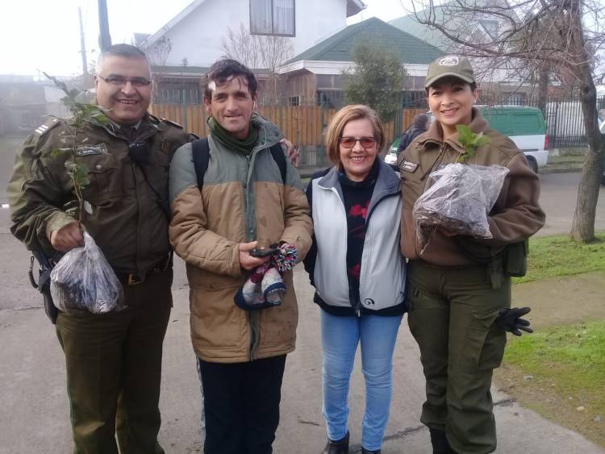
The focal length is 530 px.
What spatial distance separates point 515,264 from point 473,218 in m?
0.48

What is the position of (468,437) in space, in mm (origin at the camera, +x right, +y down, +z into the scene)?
(811, 1030, 2604)

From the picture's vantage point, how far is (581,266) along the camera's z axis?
6098mm

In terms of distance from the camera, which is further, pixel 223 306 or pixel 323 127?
pixel 323 127

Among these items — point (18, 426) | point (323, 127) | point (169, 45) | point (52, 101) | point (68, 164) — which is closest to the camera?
point (68, 164)

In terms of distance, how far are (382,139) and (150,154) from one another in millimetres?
1171

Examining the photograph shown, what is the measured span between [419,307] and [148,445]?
156cm

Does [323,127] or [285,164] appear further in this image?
[323,127]

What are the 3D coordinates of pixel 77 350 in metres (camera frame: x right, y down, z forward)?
(-1.02, 0.56, 2.41)

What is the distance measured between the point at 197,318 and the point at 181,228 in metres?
0.46

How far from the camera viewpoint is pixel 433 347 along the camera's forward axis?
2693 millimetres

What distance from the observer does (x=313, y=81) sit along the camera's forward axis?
58.3 feet

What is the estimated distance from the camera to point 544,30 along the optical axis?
5863 mm

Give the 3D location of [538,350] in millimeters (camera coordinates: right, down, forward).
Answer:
(1803, 943, 4066)

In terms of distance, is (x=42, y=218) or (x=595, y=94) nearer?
(x=42, y=218)

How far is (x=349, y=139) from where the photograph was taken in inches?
105

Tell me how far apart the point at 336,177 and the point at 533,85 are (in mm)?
5423

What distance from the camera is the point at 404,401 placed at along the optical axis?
3502mm

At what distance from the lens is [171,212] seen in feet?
8.12

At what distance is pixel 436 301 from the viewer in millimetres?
2639

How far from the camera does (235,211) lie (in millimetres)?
2400

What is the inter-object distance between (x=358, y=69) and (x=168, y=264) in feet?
43.3

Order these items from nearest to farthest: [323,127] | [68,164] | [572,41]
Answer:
[68,164] → [572,41] → [323,127]
